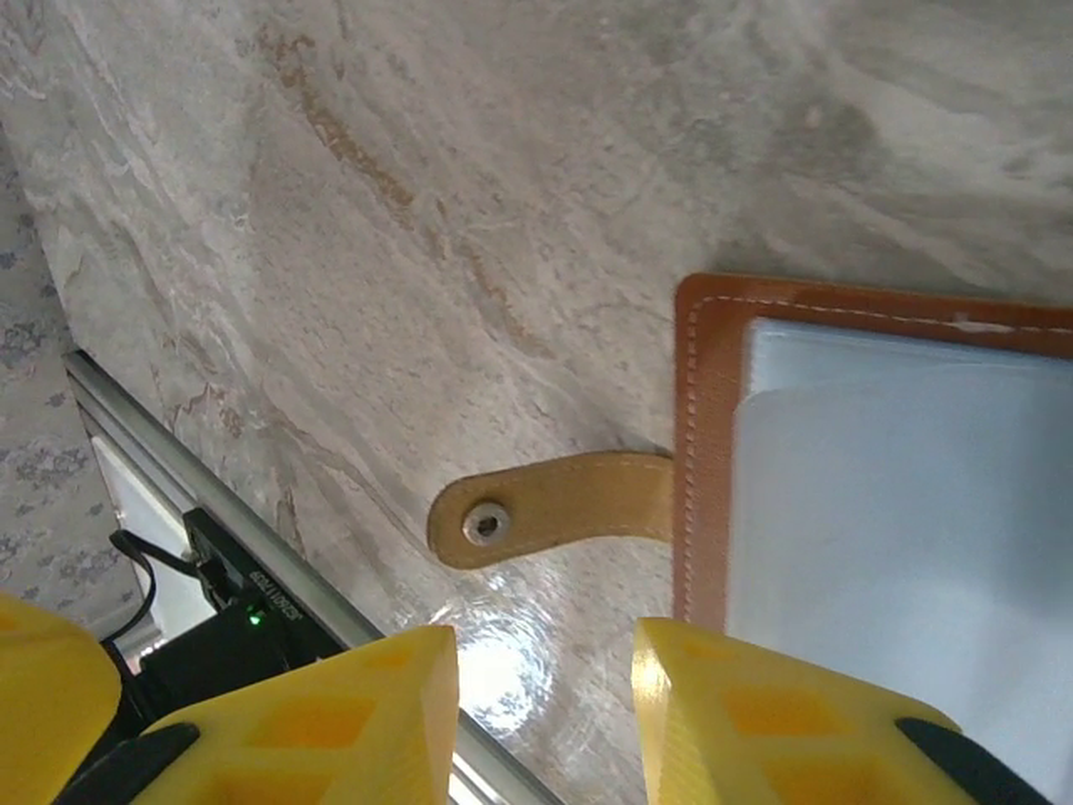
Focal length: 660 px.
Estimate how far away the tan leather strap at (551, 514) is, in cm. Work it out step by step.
Physical size ≈ 1.9 cm
Endpoints: (544, 461), (556, 546)
Size in pixels = √((556 − 544)² + (546 − 461)²) = 86 px
Depth = focal length × physical size / size in pixels = 660 × 1.9 / 86 = 14.6 cm
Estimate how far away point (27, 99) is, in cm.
33.7
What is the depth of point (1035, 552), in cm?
8.9
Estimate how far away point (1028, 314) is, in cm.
8.6
